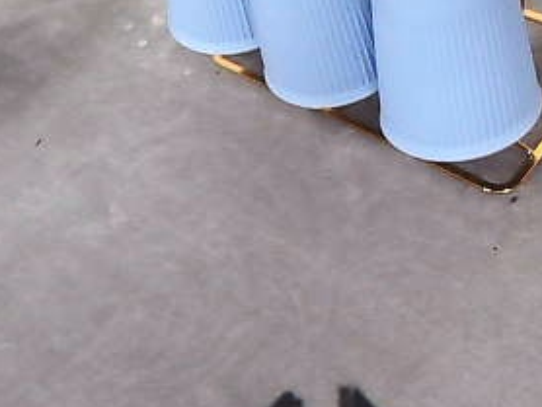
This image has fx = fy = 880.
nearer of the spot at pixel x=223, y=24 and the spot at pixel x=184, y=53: spot at pixel x=223, y=24
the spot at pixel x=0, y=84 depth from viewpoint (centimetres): 61
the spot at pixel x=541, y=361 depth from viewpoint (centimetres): 40
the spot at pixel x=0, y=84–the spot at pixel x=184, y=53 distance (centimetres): 13
